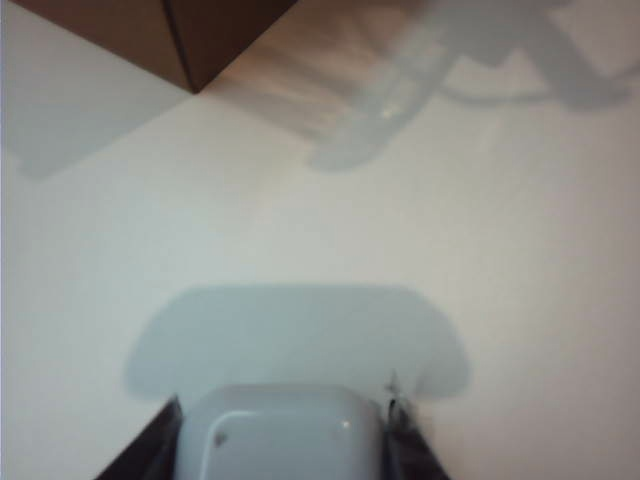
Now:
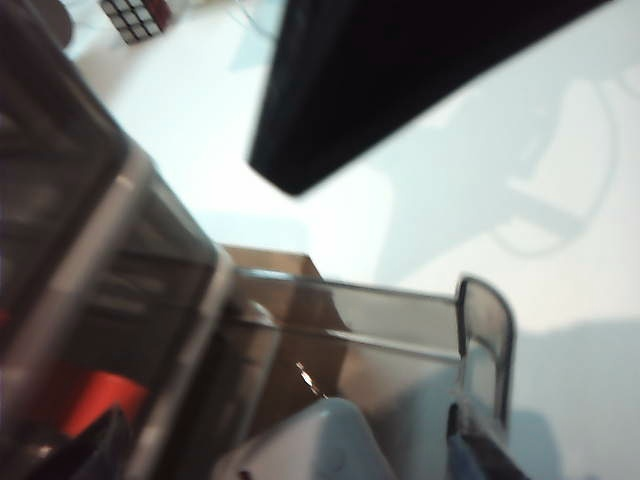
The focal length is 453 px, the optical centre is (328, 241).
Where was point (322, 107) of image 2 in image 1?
moved
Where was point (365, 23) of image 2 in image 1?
moved
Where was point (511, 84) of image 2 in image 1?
out of view
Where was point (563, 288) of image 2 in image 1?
out of view
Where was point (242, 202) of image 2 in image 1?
out of view
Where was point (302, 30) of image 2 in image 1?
moved
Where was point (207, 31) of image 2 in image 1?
out of view
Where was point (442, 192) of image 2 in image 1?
out of view
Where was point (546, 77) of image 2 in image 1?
out of view
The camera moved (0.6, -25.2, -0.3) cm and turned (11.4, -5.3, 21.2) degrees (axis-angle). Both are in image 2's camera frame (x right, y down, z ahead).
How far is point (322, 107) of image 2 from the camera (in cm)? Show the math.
Same point in image 1: it moved, so can't triangulate
Depth by eye ≈ 7.7 cm
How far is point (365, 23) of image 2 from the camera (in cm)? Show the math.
Same point in image 1: it moved, so can't triangulate
Depth by eye ≈ 7.0 cm
